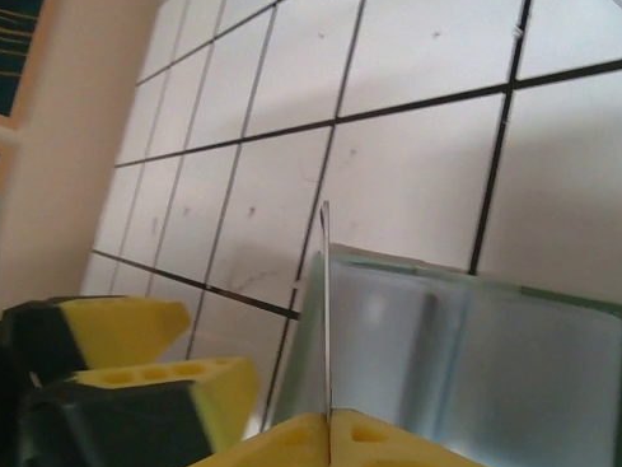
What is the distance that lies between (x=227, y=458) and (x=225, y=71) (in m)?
0.36

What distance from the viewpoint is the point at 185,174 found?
407 mm

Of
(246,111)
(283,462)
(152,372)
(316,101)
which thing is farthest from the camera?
(246,111)

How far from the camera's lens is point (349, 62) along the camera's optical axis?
263 mm

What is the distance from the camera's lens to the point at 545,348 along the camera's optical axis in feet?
0.48

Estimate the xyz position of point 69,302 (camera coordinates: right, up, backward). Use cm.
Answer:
(-12.4, -3.5, -25.6)

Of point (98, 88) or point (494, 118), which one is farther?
point (98, 88)

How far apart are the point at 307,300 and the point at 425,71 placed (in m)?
0.12

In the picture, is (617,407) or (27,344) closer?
(617,407)

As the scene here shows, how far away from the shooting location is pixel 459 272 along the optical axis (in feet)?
0.58

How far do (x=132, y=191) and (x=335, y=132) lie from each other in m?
0.32

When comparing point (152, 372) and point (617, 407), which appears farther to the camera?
point (152, 372)

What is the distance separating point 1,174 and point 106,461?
1.798 feet

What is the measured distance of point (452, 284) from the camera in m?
0.18

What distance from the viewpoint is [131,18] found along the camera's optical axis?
25.45 inches

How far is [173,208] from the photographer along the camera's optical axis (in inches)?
16.01

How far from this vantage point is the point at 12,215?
23.10 inches

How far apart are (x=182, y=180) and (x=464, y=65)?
0.870 ft

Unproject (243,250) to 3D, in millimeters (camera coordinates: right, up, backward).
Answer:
(-40, -10, -301)

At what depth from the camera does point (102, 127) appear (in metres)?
0.63

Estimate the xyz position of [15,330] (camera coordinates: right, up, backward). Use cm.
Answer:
(-13.2, -4.3, -22.4)

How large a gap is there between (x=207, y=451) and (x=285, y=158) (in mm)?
173

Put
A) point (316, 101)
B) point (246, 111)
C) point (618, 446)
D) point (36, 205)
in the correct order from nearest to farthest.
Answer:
point (618, 446)
point (316, 101)
point (246, 111)
point (36, 205)
